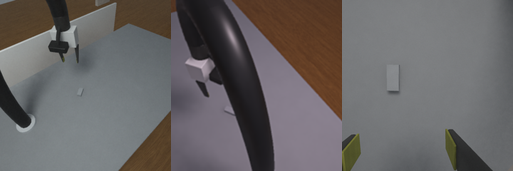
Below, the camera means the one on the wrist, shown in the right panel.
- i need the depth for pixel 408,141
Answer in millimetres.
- 317mm
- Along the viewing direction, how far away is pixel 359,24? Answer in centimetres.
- 27.8cm
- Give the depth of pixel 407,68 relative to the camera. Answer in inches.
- 11.7in
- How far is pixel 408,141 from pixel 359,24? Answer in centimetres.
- 25.3cm
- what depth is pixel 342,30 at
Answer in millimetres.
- 277mm
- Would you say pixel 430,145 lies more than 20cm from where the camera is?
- yes
